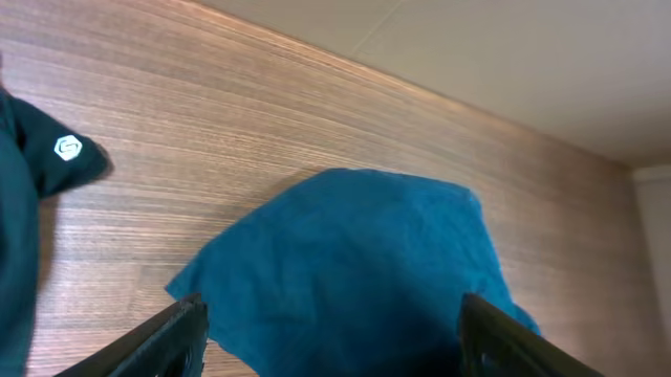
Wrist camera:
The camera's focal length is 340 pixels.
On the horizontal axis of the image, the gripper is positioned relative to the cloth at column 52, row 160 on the right.
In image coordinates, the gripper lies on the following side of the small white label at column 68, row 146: right.
